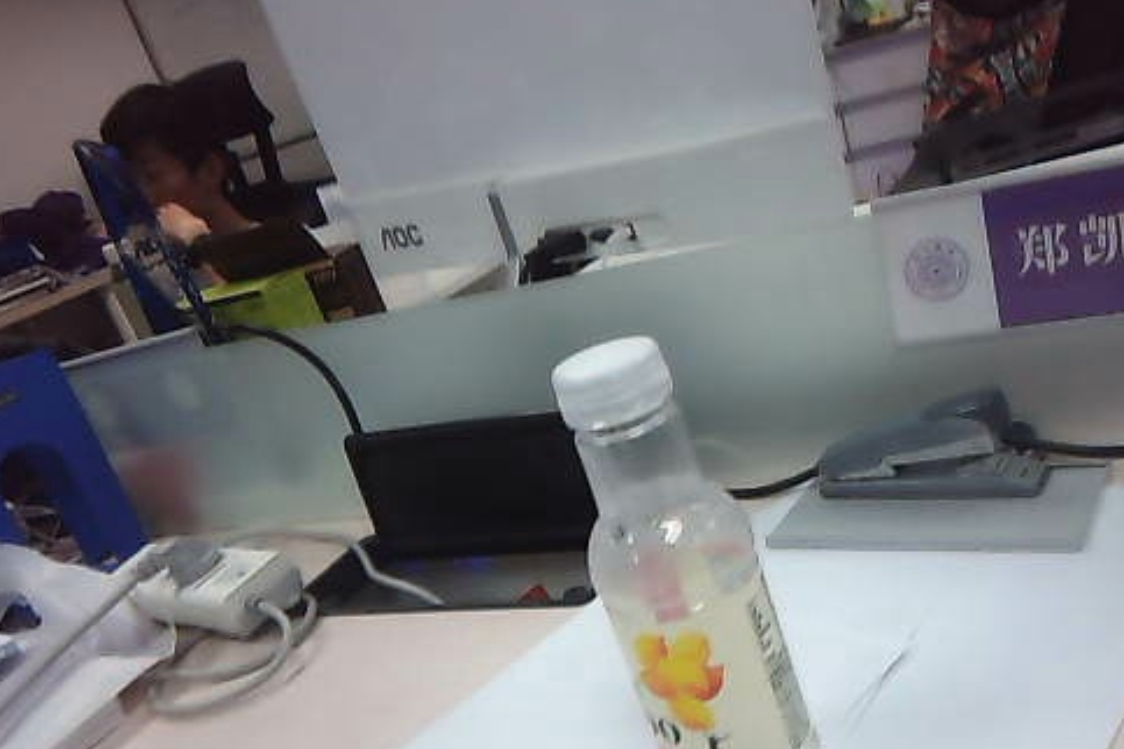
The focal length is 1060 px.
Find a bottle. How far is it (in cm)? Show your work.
Pixel: (676, 573)
Edges: (611, 614), (756, 558)
Size in the image = sqrt((756 - 611)^2 + (614 - 558)^2) = 155 px
True size ≈ 5.8 cm
Depth = focal length * true size / size in the image = 1060 * 5.8 / 155 = 39.7 cm
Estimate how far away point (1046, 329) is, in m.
0.596
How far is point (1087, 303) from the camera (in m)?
0.580
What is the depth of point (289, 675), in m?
0.672
